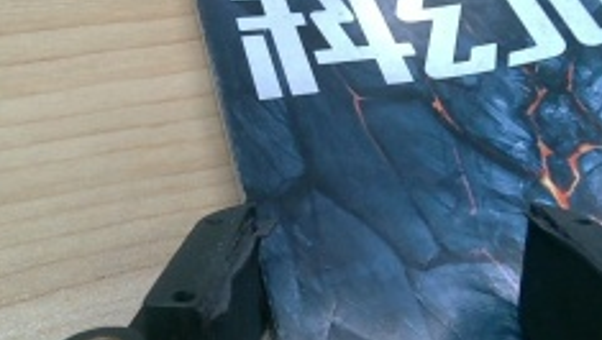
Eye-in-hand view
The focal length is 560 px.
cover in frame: true
